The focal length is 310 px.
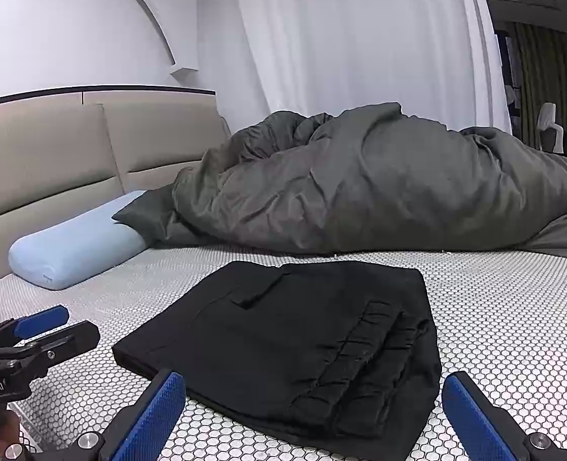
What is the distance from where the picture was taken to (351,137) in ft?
2.265

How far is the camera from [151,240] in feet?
3.056

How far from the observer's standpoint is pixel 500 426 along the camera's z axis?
5.8 centimetres

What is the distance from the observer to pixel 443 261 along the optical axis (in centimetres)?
50.9

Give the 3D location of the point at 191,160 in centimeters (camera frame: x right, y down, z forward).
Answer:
(-58.6, -45.7, 190.2)

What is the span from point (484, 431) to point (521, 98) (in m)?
3.333

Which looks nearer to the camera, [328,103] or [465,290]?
[465,290]

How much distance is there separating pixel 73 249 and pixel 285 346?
72.3 centimetres

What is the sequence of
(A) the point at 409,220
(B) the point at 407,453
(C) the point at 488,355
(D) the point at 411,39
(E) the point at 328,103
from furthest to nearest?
1. (E) the point at 328,103
2. (D) the point at 411,39
3. (A) the point at 409,220
4. (C) the point at 488,355
5. (B) the point at 407,453

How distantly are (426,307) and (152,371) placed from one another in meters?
0.303

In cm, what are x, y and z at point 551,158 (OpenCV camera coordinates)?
(62.1, -20.9, 52.8)

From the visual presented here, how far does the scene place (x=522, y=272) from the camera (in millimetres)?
407

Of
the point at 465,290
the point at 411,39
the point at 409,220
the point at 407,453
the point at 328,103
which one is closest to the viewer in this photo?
the point at 407,453

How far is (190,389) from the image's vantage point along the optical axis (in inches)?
9.61

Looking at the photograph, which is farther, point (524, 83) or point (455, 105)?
point (524, 83)

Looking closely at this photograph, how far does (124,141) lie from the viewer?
1447 mm

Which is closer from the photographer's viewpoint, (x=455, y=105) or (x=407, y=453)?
(x=407, y=453)

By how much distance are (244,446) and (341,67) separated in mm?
1972

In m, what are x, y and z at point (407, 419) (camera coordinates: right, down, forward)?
(0.088, 0.133, 0.180)

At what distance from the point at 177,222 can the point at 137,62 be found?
4.550 ft

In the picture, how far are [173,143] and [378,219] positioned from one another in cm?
154.8

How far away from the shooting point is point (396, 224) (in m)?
0.570

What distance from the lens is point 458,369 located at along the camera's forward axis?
0.777 feet
